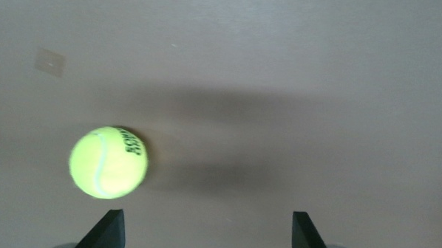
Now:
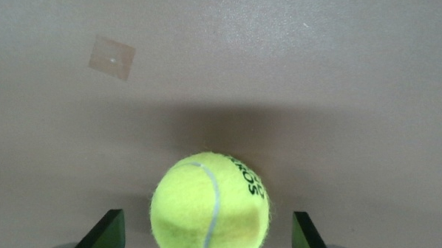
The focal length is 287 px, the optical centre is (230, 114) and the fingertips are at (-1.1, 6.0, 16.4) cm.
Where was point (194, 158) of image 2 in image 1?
[97, 130]
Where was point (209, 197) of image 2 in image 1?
[99, 153]
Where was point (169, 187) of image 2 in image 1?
[77, 147]
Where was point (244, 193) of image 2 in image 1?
[122, 152]
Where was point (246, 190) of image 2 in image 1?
[123, 150]
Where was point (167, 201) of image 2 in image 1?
[76, 155]
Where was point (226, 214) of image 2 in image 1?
[109, 163]
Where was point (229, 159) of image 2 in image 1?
[119, 131]
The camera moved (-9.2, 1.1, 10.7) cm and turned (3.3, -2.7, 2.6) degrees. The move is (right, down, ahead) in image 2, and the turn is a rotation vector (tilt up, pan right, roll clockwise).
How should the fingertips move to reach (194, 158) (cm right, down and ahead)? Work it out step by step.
Match in image 1: (97, 130)
Lens distortion: small
Without the rotation = (97, 130) rotated by (-3.3, 2.7, -2.6) degrees = (114, 152)
Disparity in x = 114 - 194 = -80 px
Pixels from centre = 114 - 230 = -116 px
Depth = (focal length * move right - pixels from centre * move ahead) / disparity = (287 * (-9.2) - (-116) * 10.7) / (-80) = (-2640.4 - (-1241.2)) / (-80) = -1399.2 / (-80) = 17.5 cm
Right of the camera = (x - centre x) * depth / focal length = (194 - 230) * 17.5 / 287 = -2.2 cm
Down from the camera = (y - centre y) * depth / focal length = (158 - 114) * 17.5 / 287 = 2.7 cm
Offset = (right, down, depth) - fingertips = (-2.2, 2.7, 17.5) - (-1.1, 6.0, 16.4) = (-1.1, -3.3, 1.1) cm
Between the fingers? no
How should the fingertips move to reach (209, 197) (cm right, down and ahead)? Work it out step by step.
Match in image 1: (99, 153)
Lens distortion: small
Without the rotation = (99, 153) rotated by (-3.3, 2.7, -2.6) degrees = (116, 175)
Disparity in x = 116 - 209 = -93 px
Pixels from centre = 116 - 230 = -114 px
Depth = (focal length * move right - pixels from centre * move ahead) / disparity = (287 * (-9.2) - (-114) * 10.7) / (-93) = (-2640.4 - (-1219.8)) / (-93) = -1420.6 / (-93) = 15.3 cm
Right of the camera = (x - centre x) * depth / focal length = (209 - 230) * 15.3 / 287 = -1.1 cm
Down from the camera = (y - centre y) * depth / focal length = (197 - 114) * 15.3 / 287 = 4.4 cm
Offset = (right, down, depth) - fingertips = (-1.1, 4.4, 15.3) - (-1.1, 6.0, 16.4) = (0.0, -1.6, -1.1) cm
Between the fingers? maybe
